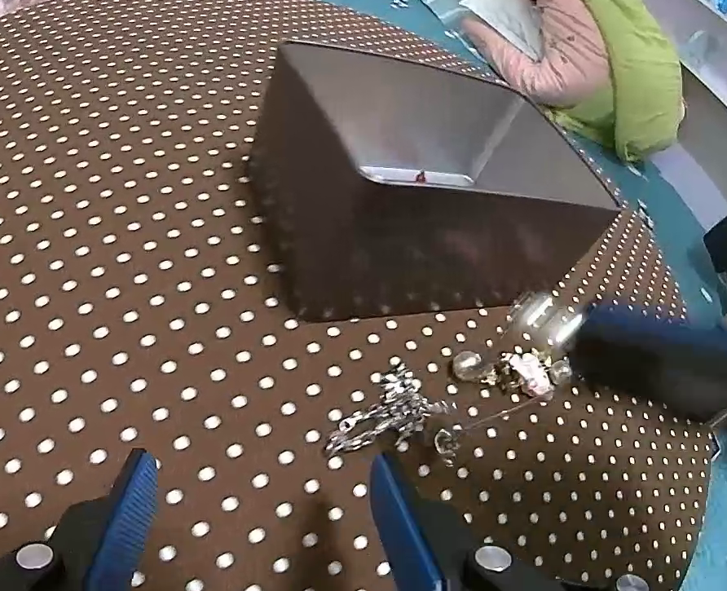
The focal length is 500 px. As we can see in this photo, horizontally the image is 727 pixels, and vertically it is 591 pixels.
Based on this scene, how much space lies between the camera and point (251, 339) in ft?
0.56

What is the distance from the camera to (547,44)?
4.054 ft

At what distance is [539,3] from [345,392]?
4.997ft

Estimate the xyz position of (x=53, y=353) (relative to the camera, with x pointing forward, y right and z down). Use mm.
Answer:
(138, -99, 18)

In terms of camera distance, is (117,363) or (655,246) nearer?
(117,363)

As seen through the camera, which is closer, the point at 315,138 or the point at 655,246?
the point at 315,138

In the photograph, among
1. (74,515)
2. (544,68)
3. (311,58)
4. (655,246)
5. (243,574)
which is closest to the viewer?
(74,515)

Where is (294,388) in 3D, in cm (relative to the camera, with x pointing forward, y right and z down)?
(16.6, -2.3, 3.1)

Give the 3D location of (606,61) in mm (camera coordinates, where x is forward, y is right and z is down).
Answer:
(1151, 695, -637)

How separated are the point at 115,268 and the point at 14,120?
0.390 feet

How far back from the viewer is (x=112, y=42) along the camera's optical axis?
0.891 feet

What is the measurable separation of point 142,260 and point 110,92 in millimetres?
128

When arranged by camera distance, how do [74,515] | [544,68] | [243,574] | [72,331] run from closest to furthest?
[74,515], [243,574], [72,331], [544,68]

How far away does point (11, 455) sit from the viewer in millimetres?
113

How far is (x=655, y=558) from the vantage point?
18.3 centimetres

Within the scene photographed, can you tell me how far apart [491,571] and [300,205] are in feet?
0.45

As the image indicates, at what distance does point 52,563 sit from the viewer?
5.9cm

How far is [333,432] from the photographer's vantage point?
160 mm

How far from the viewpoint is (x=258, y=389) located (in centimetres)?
16.1

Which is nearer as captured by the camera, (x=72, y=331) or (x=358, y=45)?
(x=72, y=331)

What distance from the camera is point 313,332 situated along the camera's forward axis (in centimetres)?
18.4

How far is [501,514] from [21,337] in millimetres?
181

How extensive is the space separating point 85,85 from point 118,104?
31 millimetres
